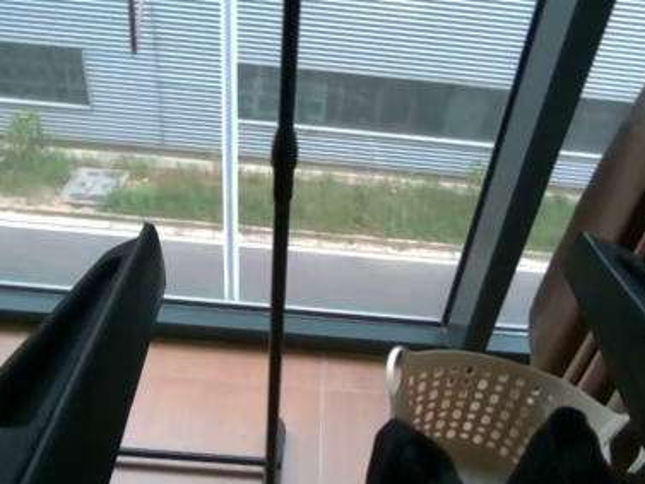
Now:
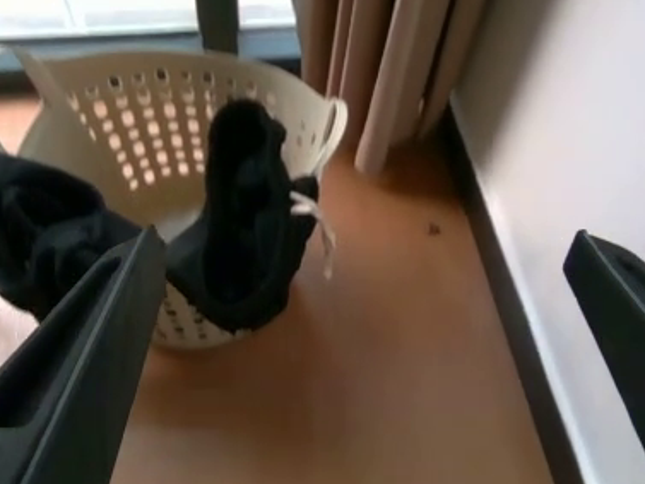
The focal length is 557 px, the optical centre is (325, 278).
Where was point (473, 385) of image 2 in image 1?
out of view
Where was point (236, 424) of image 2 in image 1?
out of view
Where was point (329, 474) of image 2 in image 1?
out of view
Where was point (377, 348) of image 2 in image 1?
out of view
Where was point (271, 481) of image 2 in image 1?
out of view
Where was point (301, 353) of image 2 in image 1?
out of view
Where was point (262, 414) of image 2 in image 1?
out of view
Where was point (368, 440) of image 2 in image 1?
out of view
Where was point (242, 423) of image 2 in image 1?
out of view
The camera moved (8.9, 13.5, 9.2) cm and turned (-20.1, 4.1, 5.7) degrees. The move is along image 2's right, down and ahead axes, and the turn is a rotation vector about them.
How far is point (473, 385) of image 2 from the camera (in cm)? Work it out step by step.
Same point in image 1: out of view, so can't triangulate
Depth ≈ 99.2 cm
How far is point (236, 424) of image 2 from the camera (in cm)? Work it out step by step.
Same point in image 1: out of view, so can't triangulate
Depth ≈ 91.0 cm
